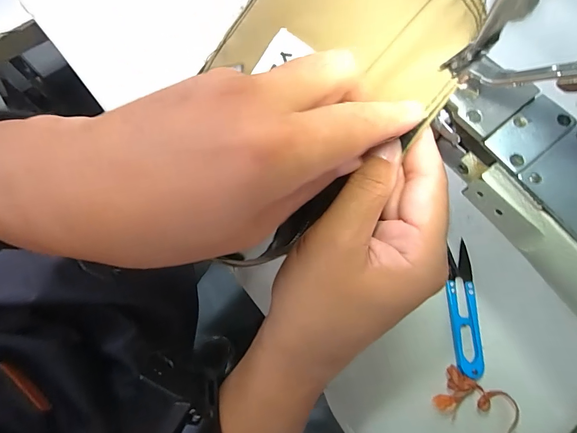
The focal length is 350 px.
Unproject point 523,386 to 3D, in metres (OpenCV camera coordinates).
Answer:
(0.168, 0.121, 0.248)

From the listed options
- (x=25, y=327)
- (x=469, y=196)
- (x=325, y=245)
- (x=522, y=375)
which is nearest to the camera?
(x=325, y=245)

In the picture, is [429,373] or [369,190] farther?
[429,373]

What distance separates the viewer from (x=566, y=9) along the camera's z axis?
37.4cm

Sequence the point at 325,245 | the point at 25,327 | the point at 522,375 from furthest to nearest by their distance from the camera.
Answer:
the point at 25,327
the point at 522,375
the point at 325,245

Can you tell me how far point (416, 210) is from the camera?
165mm

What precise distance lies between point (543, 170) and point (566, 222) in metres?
0.025

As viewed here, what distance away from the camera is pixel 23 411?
325 mm

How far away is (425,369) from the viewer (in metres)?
0.261

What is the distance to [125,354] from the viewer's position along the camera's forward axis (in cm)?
38.7

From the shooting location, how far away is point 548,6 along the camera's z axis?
380mm

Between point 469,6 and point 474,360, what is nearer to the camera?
point 469,6

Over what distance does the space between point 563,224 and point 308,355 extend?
12.8cm

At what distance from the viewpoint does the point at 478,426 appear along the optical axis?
24.3 centimetres

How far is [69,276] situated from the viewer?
1.262 feet

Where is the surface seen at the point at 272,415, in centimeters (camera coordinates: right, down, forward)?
(-0.8, 9.9, 17.2)

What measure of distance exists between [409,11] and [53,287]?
41.5cm

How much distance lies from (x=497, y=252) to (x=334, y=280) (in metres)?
0.207

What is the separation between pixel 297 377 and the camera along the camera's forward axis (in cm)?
16.5

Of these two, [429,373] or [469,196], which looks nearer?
[469,196]

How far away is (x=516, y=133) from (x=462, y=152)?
24 millimetres

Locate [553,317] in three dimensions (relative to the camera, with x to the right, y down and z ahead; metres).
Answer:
(0.201, 0.076, 0.263)

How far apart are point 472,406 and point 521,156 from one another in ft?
0.623
